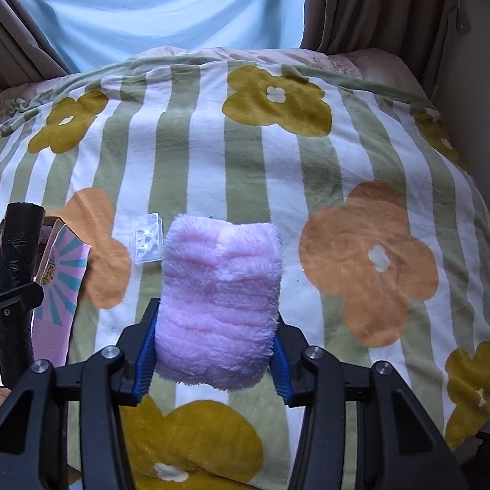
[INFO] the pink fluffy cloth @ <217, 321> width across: 1.9 inches
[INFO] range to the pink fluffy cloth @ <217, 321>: 3.7 inches
